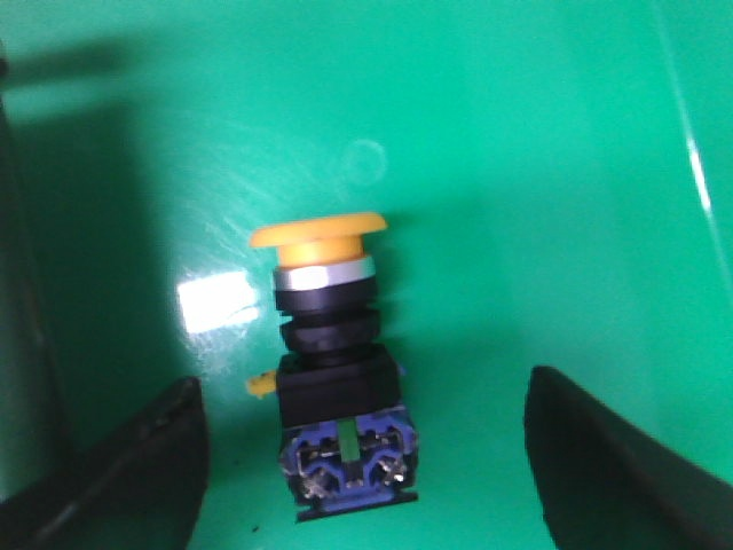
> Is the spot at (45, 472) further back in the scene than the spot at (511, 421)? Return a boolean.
False
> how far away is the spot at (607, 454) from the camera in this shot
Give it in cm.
8.3 centimetres
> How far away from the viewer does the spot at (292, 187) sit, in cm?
18.5 centimetres
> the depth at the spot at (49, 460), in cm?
11.1 centimetres
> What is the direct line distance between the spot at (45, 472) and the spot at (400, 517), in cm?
10.8 centimetres
